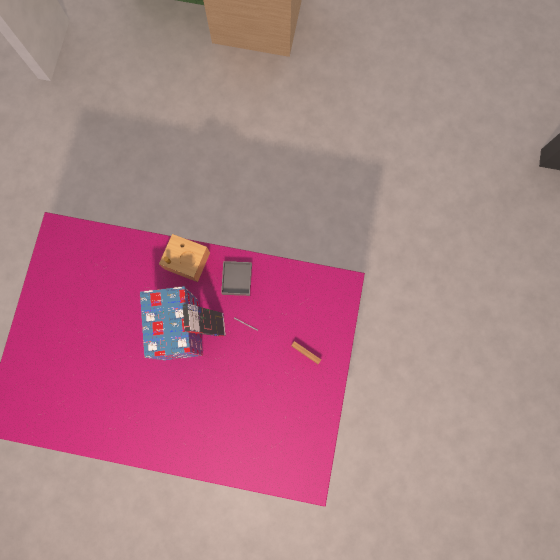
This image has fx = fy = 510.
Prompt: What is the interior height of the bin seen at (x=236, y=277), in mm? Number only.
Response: 20

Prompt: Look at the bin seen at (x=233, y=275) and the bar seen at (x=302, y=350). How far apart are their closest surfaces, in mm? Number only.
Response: 145

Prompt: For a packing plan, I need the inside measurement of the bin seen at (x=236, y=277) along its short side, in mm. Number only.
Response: 61

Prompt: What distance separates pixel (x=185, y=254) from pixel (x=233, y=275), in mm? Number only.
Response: 120

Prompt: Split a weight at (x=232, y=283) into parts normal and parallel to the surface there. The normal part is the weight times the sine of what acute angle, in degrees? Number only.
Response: 90

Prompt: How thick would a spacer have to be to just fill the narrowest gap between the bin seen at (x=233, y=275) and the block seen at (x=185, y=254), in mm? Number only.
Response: 40

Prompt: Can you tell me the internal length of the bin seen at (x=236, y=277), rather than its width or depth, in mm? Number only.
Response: 70

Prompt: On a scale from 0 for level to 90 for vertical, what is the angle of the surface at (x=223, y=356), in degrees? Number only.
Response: 0

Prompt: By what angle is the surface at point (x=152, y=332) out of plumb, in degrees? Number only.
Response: 90

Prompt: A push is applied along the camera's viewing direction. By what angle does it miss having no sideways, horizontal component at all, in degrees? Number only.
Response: 11

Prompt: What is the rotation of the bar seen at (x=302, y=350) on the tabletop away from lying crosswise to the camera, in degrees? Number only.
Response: 34

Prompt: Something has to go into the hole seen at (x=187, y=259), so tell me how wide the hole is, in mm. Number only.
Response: 37

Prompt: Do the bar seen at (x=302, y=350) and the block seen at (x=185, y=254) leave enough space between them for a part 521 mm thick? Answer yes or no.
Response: no

